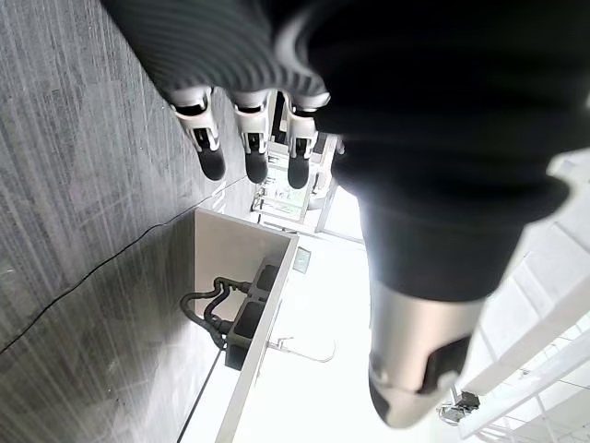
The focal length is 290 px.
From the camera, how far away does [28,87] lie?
62.4 centimetres

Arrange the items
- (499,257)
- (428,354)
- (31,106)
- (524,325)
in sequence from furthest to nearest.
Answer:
(524,325), (31,106), (428,354), (499,257)

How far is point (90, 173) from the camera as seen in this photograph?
861 mm

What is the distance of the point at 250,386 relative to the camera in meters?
0.954

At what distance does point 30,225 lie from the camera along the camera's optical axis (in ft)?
2.368

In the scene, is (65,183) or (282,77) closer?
(282,77)

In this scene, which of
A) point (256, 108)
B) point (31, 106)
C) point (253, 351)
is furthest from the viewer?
point (253, 351)

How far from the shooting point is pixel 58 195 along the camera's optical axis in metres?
0.775

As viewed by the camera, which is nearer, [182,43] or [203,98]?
[182,43]

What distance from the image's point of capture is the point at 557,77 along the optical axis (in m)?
0.046

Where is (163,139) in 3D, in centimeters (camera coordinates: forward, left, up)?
(116.8, 55.4, 39.9)

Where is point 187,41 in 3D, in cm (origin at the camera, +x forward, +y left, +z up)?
(6.8, 2.6, 4.6)

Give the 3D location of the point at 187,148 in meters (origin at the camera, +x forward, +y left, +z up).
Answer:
(1.371, 0.537, 0.429)

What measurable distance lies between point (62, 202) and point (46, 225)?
2.88 inches

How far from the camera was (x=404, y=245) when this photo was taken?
0.063 metres

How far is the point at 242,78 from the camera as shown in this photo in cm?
7.9

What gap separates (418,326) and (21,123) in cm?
89.9

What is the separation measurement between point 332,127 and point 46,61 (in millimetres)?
904

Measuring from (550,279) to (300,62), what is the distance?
247.0cm

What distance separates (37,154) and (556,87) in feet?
3.108

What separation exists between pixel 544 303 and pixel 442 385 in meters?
2.348

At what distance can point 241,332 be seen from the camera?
1235 mm

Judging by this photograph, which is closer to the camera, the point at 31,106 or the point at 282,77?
the point at 282,77
